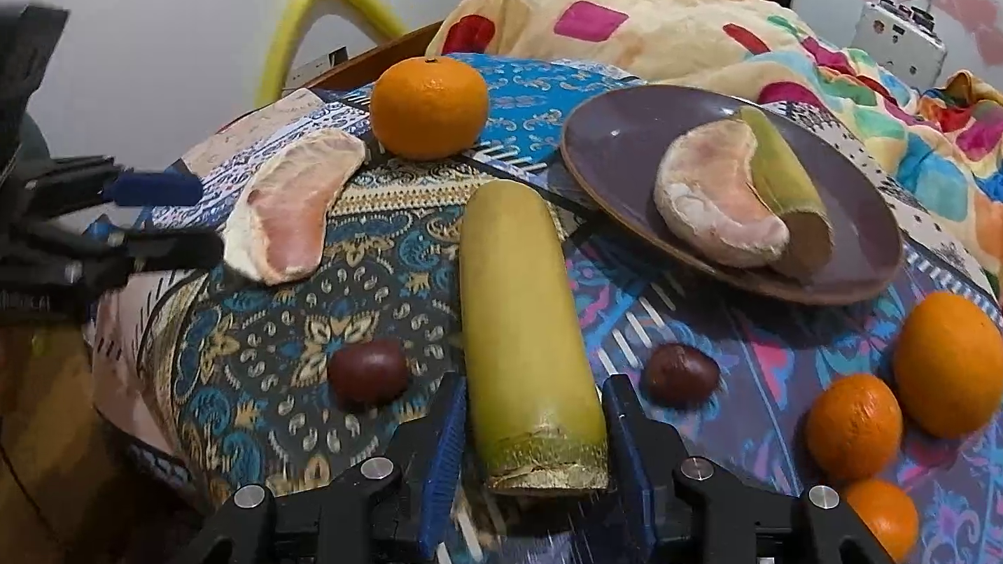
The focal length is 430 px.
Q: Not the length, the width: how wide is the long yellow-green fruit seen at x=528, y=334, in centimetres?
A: 3.3 centimetres.
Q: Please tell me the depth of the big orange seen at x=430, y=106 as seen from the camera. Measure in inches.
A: 7.7 inches.
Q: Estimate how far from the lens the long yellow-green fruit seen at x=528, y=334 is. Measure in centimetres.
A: 11.3 centimetres.
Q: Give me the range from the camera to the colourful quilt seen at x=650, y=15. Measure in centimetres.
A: 50.2 centimetres.
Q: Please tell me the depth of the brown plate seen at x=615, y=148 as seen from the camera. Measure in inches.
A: 8.7 inches.
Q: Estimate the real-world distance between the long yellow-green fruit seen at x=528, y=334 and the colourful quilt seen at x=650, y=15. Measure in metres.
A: 0.571 metres.
